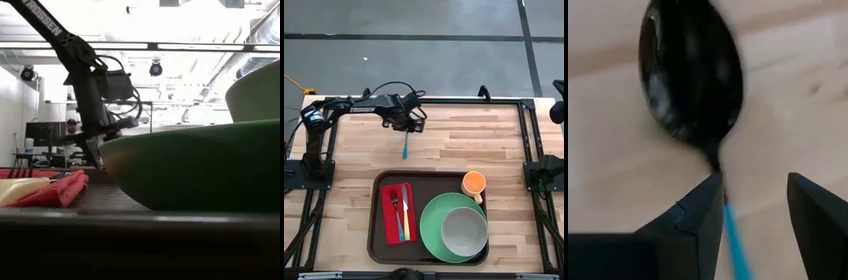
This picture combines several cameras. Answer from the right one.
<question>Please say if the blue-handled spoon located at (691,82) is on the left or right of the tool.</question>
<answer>Left</answer>
